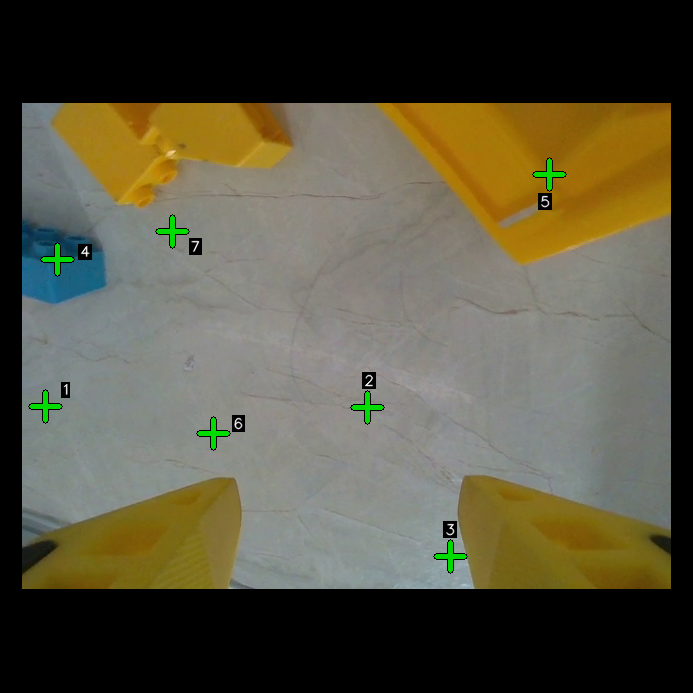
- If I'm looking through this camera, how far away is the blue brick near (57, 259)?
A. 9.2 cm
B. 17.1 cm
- B
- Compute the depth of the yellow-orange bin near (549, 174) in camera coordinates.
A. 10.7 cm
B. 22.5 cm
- A
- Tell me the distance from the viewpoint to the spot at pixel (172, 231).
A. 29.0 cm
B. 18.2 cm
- B
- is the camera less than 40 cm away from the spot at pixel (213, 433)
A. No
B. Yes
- B
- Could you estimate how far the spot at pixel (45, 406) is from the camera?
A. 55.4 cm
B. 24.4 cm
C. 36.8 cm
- B
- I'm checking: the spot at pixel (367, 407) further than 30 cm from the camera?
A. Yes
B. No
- B
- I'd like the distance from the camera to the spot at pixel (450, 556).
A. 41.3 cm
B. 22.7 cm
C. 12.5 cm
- B
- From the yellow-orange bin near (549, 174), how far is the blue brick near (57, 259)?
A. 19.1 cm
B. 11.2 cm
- A
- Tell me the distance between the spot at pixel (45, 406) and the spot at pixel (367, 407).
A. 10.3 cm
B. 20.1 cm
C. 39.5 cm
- B
